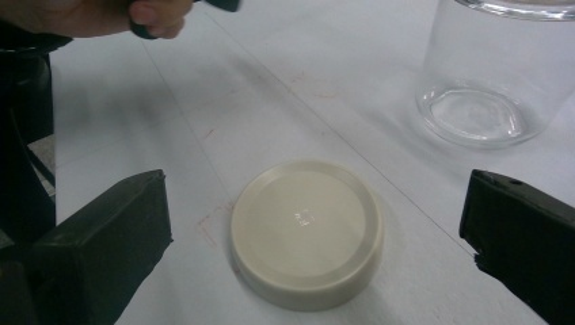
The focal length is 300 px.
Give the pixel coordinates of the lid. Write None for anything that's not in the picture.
(305,229)
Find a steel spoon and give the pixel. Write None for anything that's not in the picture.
None
